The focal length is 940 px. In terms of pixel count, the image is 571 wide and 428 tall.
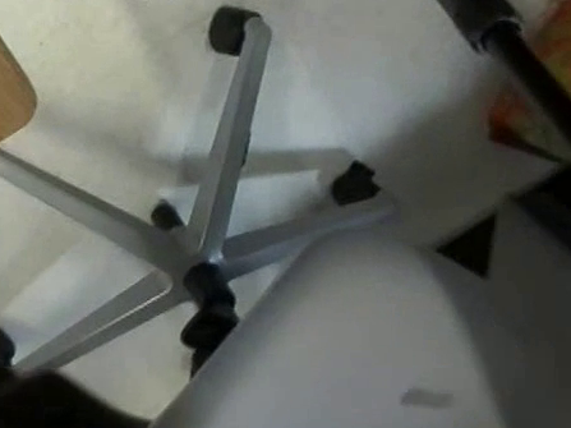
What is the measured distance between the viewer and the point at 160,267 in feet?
3.886

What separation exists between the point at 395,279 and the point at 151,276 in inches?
24.82

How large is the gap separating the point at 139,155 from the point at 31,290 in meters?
0.266

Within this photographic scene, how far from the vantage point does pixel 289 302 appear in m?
0.754

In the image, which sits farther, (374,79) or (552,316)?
(374,79)

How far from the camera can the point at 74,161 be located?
127.4 cm

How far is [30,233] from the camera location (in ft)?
4.278

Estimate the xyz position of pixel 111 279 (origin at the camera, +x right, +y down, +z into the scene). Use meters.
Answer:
(-0.260, 0.100, 1.404)

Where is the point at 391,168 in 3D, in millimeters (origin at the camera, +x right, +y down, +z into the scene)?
(156, -72, 1496)

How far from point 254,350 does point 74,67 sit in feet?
2.015

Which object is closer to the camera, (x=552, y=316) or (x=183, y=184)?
(x=552, y=316)

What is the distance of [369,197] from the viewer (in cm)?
147.1

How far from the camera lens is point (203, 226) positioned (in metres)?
1.187

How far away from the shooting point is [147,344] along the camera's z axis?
147.5cm

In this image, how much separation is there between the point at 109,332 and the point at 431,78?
598 mm

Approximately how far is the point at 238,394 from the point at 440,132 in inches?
34.85

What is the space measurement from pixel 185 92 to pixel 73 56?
172mm

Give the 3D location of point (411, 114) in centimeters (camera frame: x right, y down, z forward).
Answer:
(18.2, -15.0, 145.7)

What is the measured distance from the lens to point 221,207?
1188 millimetres

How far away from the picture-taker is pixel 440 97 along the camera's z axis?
1458 mm
